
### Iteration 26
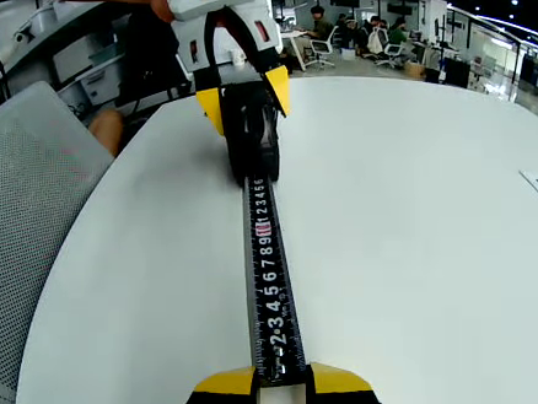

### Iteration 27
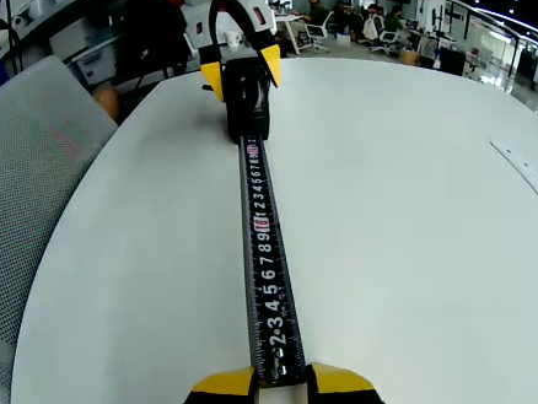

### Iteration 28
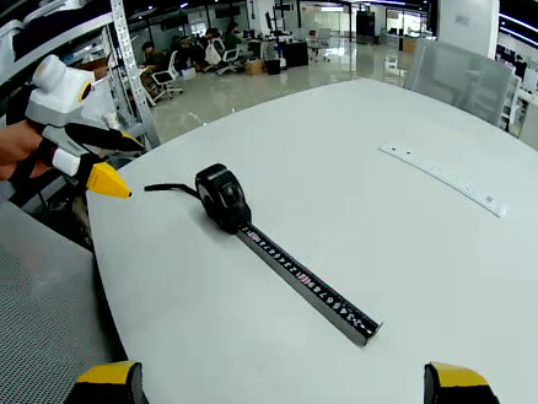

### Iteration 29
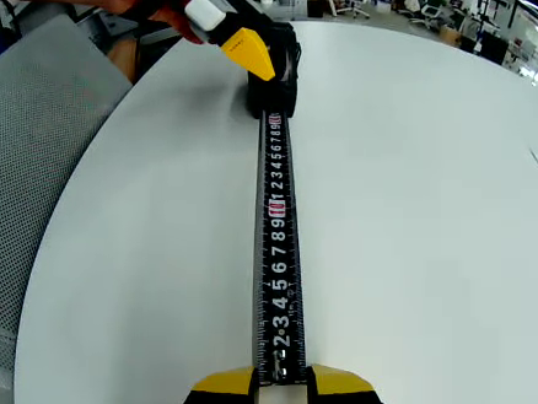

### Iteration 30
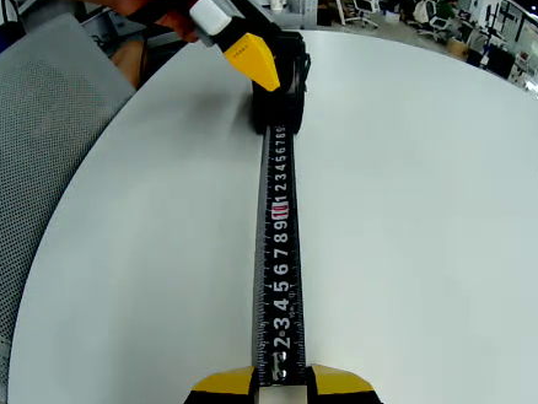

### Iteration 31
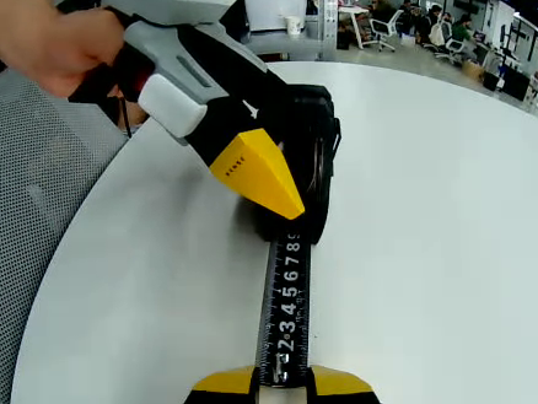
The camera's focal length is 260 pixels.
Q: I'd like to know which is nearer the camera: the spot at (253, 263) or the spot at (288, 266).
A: The spot at (288, 266).
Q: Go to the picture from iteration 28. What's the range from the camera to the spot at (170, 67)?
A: About 4.009 m.
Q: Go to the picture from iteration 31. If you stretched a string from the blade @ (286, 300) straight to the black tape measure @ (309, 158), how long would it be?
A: About 0.074 m.
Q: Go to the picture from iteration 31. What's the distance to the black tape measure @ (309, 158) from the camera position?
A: About 0.137 m.
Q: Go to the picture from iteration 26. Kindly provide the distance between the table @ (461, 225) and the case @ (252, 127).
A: About 0.192 m.
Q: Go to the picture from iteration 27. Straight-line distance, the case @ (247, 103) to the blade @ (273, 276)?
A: About 0.181 m.
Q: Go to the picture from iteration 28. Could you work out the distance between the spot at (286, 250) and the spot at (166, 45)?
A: About 6.449 m.
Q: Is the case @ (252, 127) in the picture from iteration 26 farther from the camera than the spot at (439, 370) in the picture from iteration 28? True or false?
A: True.
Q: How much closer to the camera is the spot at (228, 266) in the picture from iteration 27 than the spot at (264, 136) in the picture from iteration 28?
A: 0.431 m.
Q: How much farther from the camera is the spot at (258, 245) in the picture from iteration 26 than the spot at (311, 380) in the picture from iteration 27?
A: 0.081 m.
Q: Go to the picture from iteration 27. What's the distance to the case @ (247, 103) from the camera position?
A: About 0.250 m.
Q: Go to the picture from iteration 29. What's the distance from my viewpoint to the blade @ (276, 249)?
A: About 0.137 m.
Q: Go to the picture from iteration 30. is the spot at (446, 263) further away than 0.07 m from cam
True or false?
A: True.
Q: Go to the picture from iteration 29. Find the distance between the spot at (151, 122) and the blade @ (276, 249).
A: About 0.217 m.
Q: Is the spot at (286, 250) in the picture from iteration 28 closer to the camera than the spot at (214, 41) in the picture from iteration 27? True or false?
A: False.
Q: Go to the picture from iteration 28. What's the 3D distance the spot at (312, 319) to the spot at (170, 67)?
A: About 4.919 m.
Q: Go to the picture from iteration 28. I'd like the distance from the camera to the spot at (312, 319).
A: About 0.251 m.
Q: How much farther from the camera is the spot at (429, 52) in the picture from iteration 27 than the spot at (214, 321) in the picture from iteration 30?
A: 3.386 m.
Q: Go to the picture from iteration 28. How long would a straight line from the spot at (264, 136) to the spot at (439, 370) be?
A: About 0.572 m.
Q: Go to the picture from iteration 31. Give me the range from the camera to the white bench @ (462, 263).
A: About 0.143 m.
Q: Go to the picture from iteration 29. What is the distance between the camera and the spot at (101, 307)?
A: About 0.138 m.
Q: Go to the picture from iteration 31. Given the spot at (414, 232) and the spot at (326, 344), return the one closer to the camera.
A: The spot at (326, 344).
